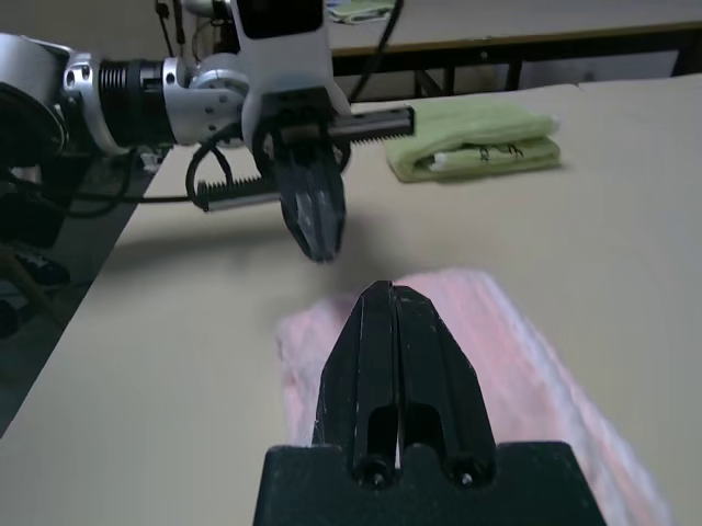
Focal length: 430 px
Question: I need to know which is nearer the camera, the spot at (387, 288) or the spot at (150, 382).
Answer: the spot at (387, 288)

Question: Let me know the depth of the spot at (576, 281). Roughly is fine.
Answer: about 301 mm

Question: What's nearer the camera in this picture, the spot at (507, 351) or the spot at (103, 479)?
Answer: the spot at (103, 479)

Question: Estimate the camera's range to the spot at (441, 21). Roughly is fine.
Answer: about 1157 mm

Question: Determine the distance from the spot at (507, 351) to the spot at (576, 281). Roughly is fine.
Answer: about 108 mm

